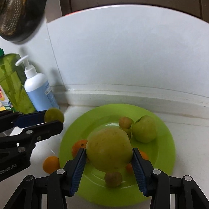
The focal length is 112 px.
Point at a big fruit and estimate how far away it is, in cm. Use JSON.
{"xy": [109, 149], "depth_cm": 9.8}
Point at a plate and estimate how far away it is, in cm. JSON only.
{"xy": [164, 154], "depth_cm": 17.5}
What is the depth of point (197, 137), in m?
0.201
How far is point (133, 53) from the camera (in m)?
0.193
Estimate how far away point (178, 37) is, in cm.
13.7
